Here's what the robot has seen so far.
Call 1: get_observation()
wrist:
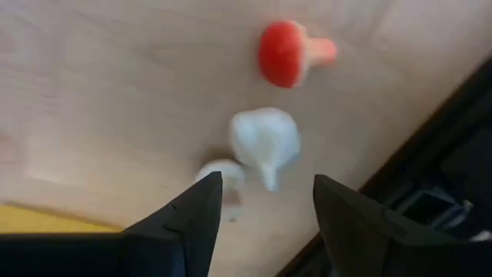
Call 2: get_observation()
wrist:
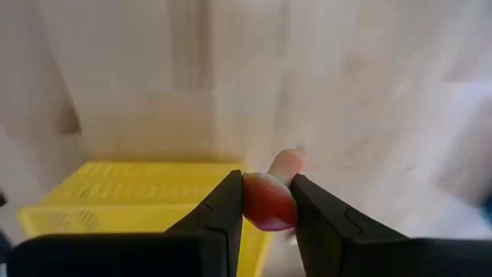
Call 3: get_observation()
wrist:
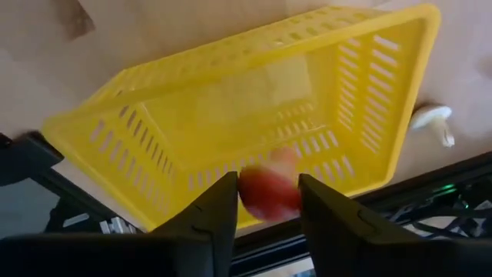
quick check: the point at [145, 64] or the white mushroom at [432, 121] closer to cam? The point at [145, 64] is nearer the lens.
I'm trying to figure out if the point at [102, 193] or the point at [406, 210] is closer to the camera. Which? Pretty sure it's the point at [102, 193].
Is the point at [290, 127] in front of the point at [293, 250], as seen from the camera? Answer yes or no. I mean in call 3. yes
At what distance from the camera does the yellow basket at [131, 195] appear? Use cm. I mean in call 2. The depth is 15.8 cm.
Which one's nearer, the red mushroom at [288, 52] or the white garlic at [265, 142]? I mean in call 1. That would be the red mushroom.
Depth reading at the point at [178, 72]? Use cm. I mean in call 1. It's about 11.9 cm away.
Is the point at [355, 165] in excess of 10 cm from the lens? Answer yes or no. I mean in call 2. yes
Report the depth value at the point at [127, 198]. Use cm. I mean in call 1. Somewhere near 15.9 cm.
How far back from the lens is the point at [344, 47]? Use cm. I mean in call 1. The camera is 12.0 cm from the point at [344, 47].
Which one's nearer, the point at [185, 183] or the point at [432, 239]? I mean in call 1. Going with the point at [432, 239].
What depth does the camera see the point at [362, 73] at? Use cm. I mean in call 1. Approximately 12.9 cm.
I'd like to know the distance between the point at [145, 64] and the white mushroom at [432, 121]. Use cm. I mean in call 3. About 20.9 cm.
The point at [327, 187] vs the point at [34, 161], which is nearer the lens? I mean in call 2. Going with the point at [34, 161].
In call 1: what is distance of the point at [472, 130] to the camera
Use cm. Depth: 12.2 cm.
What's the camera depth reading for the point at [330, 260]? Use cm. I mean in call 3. Around 7.6 cm.
